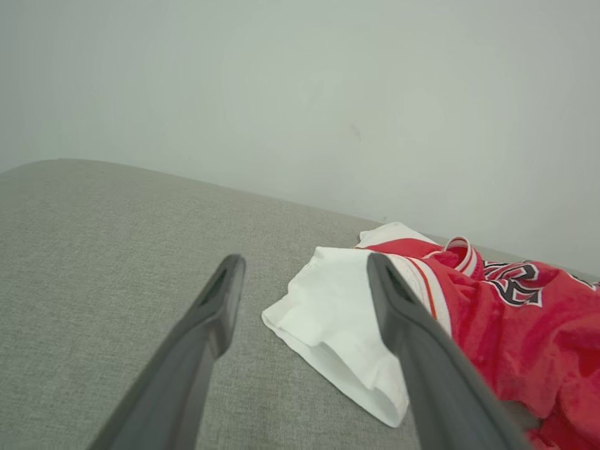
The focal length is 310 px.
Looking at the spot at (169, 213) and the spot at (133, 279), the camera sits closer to the spot at (133, 279).
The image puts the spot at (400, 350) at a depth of 8 cm.
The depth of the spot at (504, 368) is 20 cm.
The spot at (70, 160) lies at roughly 41 cm from the camera.
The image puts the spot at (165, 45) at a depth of 55 cm.
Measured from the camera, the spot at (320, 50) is 56 cm away.
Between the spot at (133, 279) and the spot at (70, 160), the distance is 30 cm.
